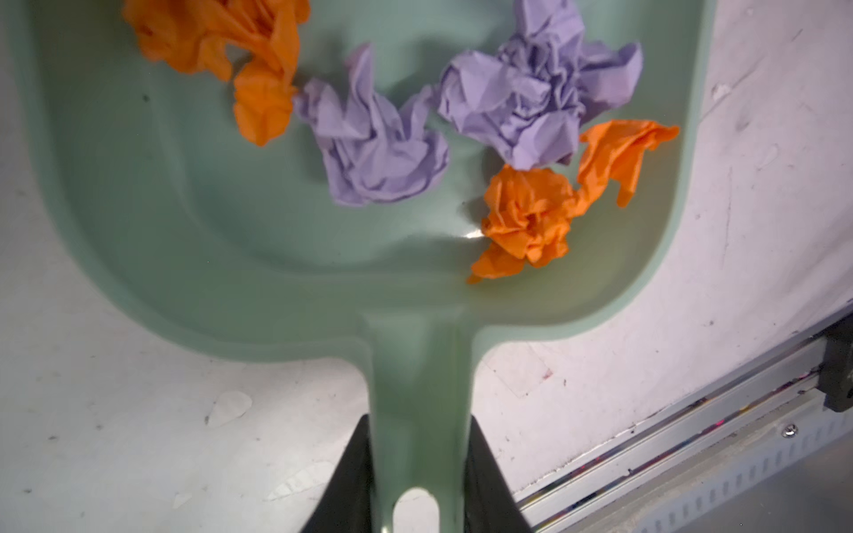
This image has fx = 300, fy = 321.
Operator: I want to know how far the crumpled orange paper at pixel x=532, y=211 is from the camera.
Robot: 8.7 cm
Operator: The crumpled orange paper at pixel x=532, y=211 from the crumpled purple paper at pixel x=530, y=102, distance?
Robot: 2.7 cm
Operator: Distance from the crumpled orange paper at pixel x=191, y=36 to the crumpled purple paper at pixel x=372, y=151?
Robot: 4.6 cm
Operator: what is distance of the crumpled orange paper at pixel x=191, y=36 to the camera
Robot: 6.9 cm
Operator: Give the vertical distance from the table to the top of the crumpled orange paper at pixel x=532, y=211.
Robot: 2.5 cm
